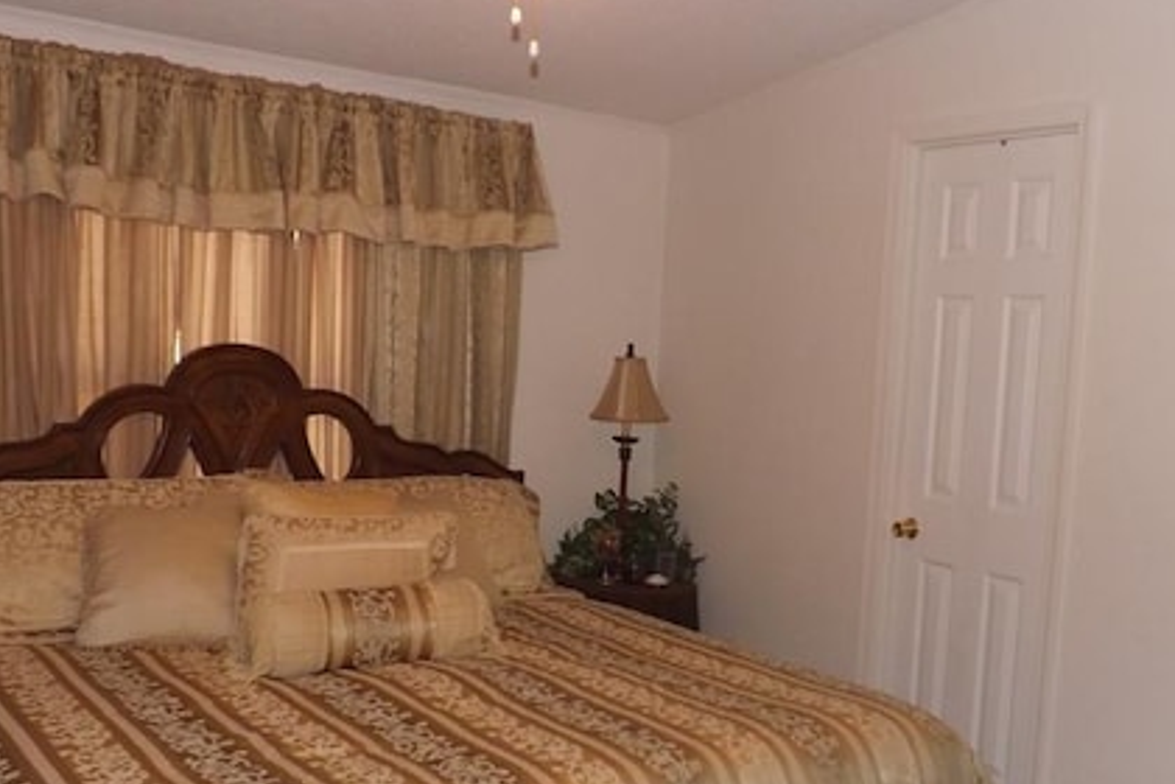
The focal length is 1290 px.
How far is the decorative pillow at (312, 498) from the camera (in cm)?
324.4
